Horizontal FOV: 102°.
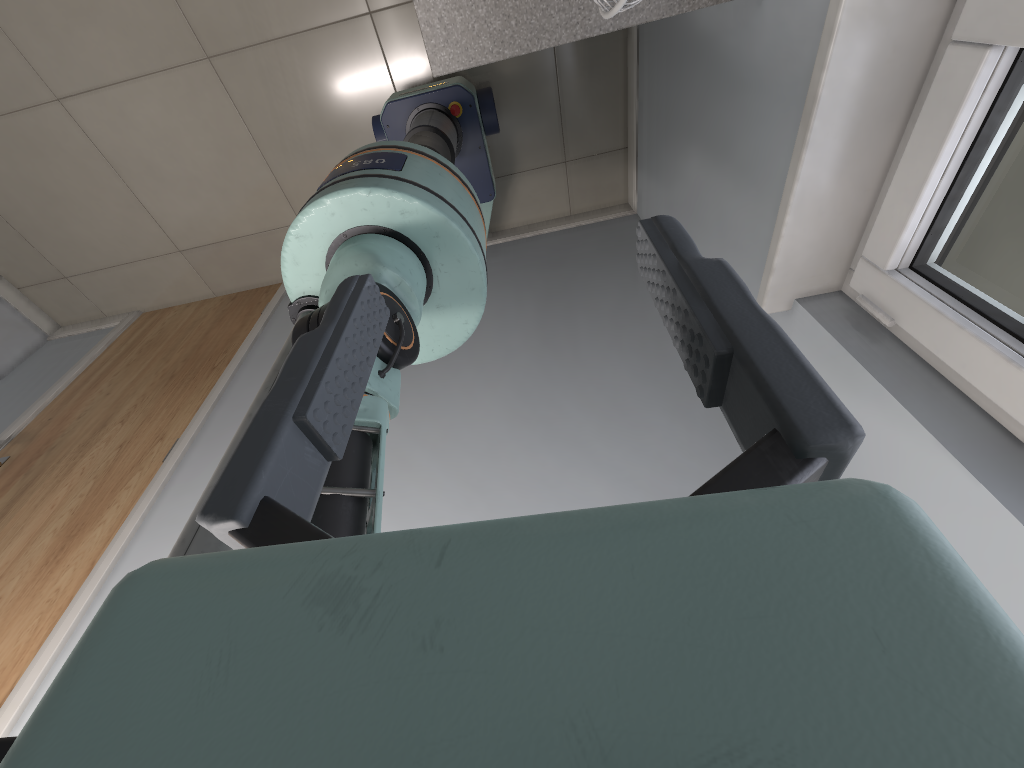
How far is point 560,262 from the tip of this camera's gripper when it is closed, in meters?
1.614

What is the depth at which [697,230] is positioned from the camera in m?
1.234

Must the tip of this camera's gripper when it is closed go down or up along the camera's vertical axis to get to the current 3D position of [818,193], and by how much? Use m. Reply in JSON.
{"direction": "up", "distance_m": 0.278}

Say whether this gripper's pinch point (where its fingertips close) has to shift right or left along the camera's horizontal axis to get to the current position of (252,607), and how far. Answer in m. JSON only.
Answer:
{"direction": "left", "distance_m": 0.024}

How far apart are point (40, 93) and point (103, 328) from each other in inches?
40.12

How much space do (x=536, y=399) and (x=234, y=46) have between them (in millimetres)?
1624

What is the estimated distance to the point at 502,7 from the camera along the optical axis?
2.450 ft

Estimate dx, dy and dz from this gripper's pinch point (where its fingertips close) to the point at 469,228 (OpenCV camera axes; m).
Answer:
(-0.068, -0.223, 0.564)

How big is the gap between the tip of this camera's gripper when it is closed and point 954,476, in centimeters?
74.6

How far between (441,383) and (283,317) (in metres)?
0.964

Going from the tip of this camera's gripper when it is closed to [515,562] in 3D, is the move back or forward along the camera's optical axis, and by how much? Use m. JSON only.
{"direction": "back", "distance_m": 0.090}

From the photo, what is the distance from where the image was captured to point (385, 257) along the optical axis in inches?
23.60

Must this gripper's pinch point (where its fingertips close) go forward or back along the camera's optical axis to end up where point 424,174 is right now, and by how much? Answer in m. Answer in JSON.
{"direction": "forward", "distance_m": 0.564}

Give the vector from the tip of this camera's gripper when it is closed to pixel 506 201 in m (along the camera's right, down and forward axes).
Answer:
(-0.022, -0.782, 1.739)

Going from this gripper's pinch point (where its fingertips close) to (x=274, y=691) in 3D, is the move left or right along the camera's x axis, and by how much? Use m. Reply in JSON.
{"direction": "left", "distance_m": 0.018}

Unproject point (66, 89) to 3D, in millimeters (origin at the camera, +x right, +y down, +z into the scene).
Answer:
(-1609, -1064, 1508)

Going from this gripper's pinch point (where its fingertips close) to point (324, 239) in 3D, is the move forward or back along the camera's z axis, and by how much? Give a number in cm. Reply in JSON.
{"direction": "forward", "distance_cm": 51.8}

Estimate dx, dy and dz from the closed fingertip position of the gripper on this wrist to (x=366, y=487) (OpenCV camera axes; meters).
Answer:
(-0.142, 0.138, 0.285)

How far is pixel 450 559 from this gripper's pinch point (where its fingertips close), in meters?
0.103

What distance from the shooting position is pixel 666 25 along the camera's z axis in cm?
118.8
